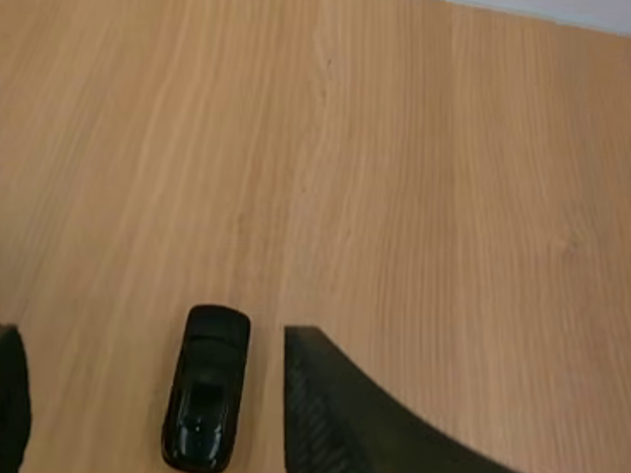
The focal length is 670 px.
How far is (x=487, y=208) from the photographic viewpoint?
0.354 metres

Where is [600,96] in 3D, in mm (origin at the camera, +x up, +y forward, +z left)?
(83, 407, -167)

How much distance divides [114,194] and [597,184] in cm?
25.5

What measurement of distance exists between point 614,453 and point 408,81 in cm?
20.9

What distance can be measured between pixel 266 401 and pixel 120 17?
0.229 meters

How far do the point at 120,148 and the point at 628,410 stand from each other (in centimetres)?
26.3

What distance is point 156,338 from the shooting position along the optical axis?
28.6 centimetres

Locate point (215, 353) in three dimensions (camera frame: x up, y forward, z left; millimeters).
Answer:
(-47, 269, 41)

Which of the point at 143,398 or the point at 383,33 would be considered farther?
the point at 383,33

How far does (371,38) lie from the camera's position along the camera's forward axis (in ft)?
1.293

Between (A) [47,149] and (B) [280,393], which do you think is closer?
(B) [280,393]

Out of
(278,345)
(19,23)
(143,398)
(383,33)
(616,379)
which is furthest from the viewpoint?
(383,33)

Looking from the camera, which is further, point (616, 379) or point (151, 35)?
point (151, 35)

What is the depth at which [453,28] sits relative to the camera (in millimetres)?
411

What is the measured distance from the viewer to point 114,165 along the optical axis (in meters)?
0.320

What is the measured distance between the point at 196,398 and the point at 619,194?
25.3 cm

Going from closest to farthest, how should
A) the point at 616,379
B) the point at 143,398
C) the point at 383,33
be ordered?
the point at 143,398 < the point at 616,379 < the point at 383,33

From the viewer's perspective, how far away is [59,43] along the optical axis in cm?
34.7

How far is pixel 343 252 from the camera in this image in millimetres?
324

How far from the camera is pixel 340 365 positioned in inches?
4.36

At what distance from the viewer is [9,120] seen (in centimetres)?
31.9

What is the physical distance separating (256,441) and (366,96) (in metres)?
0.195

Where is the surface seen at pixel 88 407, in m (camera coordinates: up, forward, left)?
(-0.069, 0.267, 0.092)
